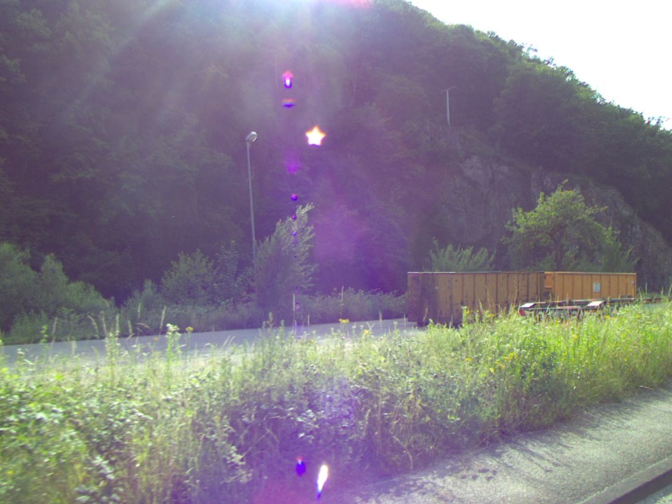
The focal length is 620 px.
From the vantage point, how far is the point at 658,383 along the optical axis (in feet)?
26.1

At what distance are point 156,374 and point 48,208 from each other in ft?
235

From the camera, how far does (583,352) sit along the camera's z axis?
7836 mm

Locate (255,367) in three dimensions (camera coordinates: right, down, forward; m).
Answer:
(-1.73, 2.37, 13.04)

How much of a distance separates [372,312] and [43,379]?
19.7m

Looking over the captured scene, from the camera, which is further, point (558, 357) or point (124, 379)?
point (124, 379)

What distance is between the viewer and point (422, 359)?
6706 millimetres

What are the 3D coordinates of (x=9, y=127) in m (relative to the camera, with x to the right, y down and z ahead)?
(-41.84, -15.30, 76.78)

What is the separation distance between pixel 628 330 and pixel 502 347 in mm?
2812

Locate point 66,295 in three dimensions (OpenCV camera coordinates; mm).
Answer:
(-14153, 2229, 31531)

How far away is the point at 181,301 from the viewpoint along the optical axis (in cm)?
3021

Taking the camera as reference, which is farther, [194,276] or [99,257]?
[99,257]

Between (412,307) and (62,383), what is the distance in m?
17.8

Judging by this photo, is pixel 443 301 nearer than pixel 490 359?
No

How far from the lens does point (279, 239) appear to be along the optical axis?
26701 millimetres

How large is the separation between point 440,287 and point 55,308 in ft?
61.9

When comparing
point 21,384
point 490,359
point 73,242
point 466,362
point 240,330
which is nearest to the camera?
point 490,359

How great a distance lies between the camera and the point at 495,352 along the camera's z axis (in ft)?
21.9

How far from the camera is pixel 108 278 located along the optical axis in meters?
69.9

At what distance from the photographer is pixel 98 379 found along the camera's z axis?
1199 centimetres

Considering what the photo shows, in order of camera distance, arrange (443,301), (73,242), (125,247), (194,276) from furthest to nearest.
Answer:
(73,242) → (125,247) → (194,276) → (443,301)

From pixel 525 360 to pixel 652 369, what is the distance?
294 centimetres

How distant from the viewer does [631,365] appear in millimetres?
8039
